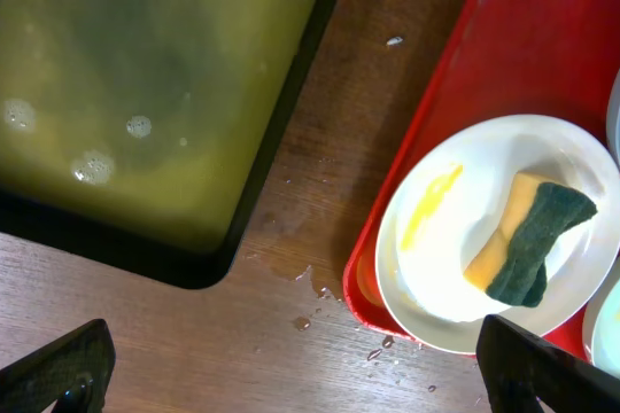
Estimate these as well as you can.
[request] Would the sponge be right of centre in a horizontally flipped copy of this image?
[reply] no
[request] In an unaltered print of this photo, which half, left or right, should you tell a friend to check for the part of the plate at (535, 143)?
[reply] right
[request] Going by the picture, should the plate at (535, 143) be shifted left or right to make it less off-centre?
[reply] left
